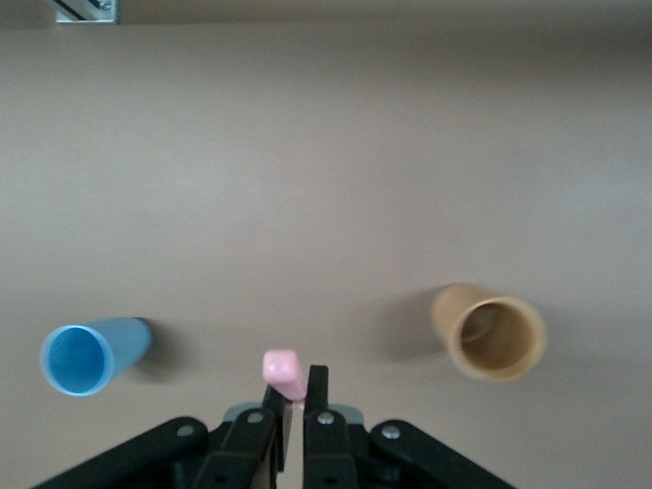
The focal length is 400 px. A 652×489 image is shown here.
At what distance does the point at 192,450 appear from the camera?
105 mm

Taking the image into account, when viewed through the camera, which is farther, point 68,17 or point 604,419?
point 68,17

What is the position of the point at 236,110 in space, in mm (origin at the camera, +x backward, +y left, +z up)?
(-508, 119, 175)

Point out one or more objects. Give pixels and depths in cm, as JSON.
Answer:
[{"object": "chopstick", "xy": [283, 374], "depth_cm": 12.2}, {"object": "tan cup", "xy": [489, 332], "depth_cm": 47.5}]

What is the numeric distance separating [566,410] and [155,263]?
1.833 ft

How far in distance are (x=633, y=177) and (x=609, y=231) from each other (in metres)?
0.069

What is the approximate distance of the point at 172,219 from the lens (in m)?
0.521

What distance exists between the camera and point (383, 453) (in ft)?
0.343

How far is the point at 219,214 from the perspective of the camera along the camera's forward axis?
51.5 cm

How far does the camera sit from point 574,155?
0.473m

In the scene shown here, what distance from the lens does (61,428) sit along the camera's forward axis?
54.5cm

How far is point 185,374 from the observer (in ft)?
1.728

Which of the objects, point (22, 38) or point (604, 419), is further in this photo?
point (22, 38)

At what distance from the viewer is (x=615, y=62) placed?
46.6cm

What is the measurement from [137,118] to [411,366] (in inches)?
19.02

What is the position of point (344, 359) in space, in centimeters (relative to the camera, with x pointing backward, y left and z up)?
(-50.7, -2.1, -14.5)

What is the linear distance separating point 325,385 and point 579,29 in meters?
0.541
